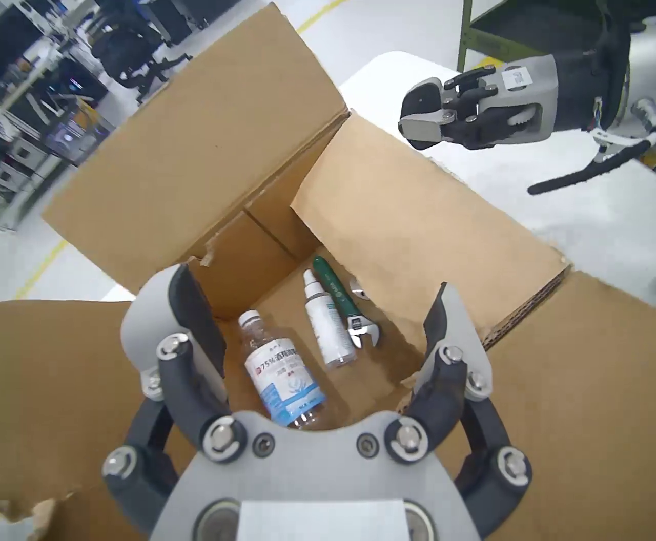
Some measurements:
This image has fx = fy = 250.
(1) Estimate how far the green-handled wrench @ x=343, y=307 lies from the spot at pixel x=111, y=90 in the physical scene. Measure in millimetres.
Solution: 4250
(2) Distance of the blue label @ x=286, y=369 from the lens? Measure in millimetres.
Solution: 287
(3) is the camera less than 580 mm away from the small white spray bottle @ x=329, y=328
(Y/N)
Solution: Y.
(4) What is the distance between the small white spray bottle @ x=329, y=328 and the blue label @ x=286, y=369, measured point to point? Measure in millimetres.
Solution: 71
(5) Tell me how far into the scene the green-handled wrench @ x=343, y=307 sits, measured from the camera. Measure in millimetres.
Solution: 326
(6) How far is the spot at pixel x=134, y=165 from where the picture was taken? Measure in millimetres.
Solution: 241
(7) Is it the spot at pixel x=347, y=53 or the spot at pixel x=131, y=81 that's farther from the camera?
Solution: spot at pixel x=131, y=81
